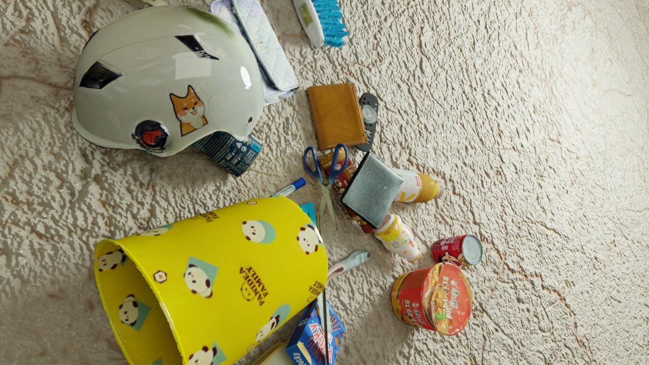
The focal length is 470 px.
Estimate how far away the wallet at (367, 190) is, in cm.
88.9
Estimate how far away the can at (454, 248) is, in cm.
101.5
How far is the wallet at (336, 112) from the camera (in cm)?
93.9
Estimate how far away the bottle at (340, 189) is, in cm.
91.3
